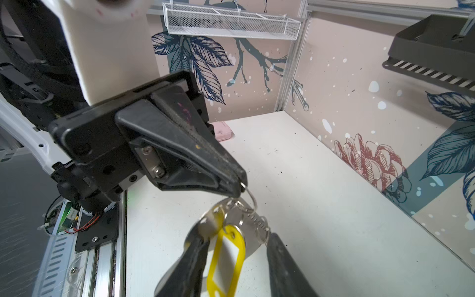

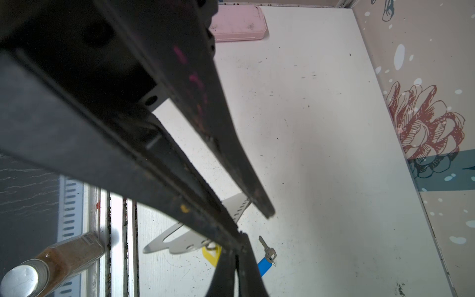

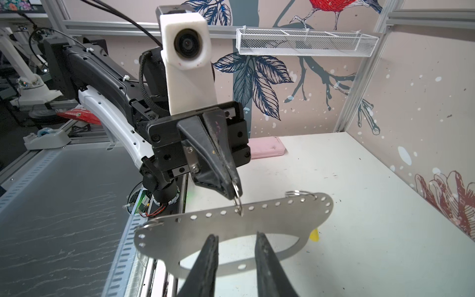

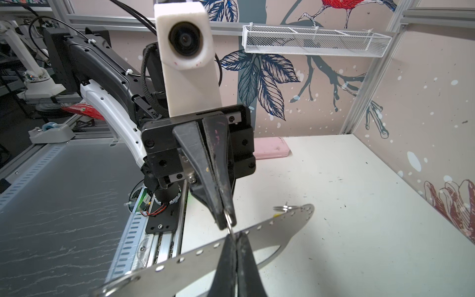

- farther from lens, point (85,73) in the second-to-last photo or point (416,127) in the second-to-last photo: Point (416,127) in the second-to-last photo.
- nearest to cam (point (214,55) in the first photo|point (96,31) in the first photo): Point (96,31) in the first photo.
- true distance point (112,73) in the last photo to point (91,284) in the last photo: 373 mm.
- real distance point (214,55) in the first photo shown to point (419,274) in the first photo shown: 813 mm.
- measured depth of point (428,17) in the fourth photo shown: 484 mm.
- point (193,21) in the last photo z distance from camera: 99 mm.
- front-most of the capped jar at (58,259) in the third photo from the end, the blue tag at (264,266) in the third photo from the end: The capped jar.
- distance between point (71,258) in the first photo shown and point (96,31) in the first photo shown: 437 mm.
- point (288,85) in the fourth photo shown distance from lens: 670 mm.
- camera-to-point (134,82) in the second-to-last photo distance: 309 mm.
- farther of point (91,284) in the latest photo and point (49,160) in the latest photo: Point (49,160) in the latest photo.
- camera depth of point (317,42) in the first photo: 671 mm.
